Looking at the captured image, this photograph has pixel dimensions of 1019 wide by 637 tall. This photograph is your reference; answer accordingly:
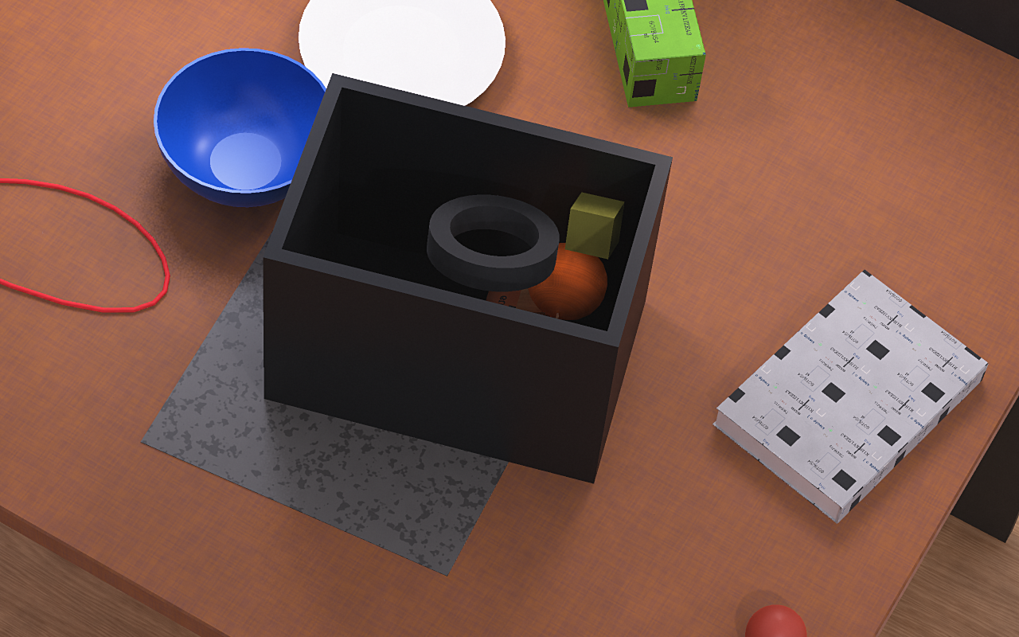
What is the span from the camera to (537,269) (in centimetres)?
244.2

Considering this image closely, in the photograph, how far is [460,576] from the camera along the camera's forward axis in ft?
8.164

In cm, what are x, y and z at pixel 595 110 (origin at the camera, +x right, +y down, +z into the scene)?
(8.2, -19.8, 277.4)

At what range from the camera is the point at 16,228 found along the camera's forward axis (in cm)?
265.5

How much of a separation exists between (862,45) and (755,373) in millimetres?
420

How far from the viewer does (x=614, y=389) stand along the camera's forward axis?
247.7 centimetres

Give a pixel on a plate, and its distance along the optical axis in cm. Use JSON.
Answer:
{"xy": [406, 44], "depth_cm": 279.7}

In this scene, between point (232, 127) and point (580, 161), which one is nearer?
point (580, 161)

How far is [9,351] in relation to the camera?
8.472 ft

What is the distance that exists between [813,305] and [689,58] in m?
0.263

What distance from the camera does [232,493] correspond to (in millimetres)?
2518

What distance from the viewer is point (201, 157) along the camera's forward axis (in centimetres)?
270.4

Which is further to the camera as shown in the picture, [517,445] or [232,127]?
[232,127]

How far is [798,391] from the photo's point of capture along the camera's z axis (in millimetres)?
2581

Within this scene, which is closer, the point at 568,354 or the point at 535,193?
the point at 568,354

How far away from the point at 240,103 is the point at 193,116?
0.153 feet

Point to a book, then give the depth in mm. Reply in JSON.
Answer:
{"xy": [850, 395], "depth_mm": 2582}

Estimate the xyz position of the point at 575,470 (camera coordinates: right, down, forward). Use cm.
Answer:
(5.7, 13.2, 253.6)

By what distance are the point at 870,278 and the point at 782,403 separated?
0.162 metres
